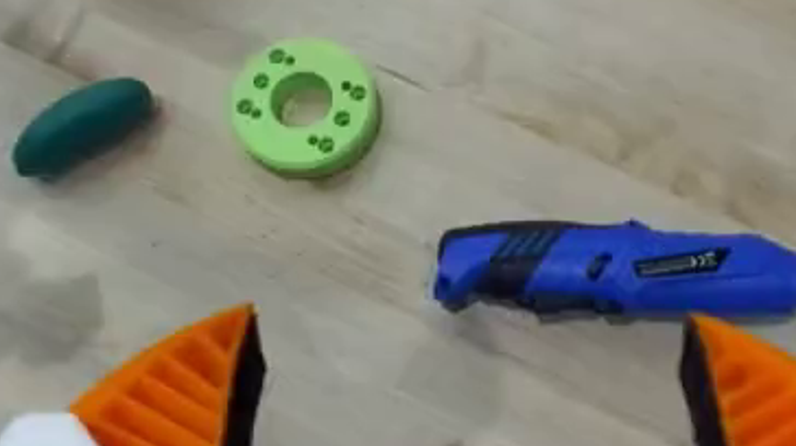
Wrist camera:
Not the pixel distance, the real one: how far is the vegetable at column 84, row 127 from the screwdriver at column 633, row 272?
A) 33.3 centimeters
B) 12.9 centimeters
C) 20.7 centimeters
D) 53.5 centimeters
A
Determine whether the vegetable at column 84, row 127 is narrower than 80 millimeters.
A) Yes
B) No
A
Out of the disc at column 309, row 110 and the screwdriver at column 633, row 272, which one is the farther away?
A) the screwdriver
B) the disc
B
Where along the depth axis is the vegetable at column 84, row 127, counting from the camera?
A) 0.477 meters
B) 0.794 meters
A
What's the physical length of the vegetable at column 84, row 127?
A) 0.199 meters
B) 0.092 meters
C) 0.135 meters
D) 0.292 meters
B
